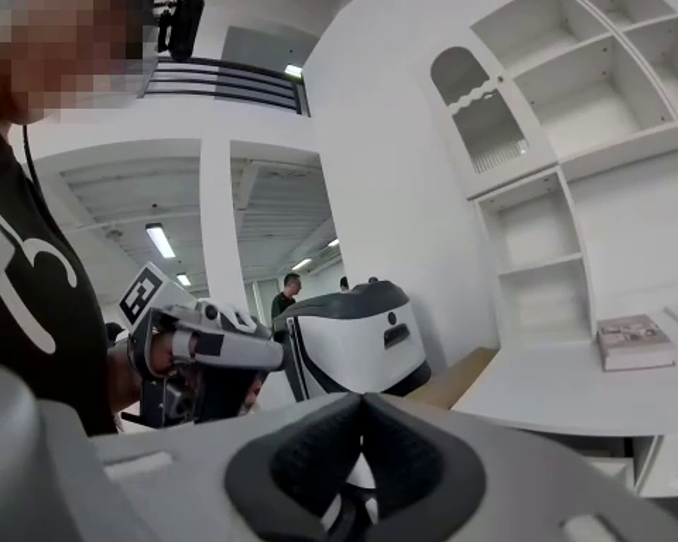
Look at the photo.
Of the spot at pixel [211, 202] and the spot at pixel [519, 220], which is a longer way from the camera?
(A) the spot at pixel [211, 202]
(B) the spot at pixel [519, 220]
=> (A) the spot at pixel [211, 202]
Of the spot at pixel [445, 309] and the spot at pixel [411, 235], which is a longer way from the camera?
(A) the spot at pixel [411, 235]
(B) the spot at pixel [445, 309]
=> (A) the spot at pixel [411, 235]
Of the spot at pixel [328, 189] and the spot at pixel [547, 393], which is a longer way from the camera?
(A) the spot at pixel [547, 393]
(B) the spot at pixel [328, 189]
=> (B) the spot at pixel [328, 189]
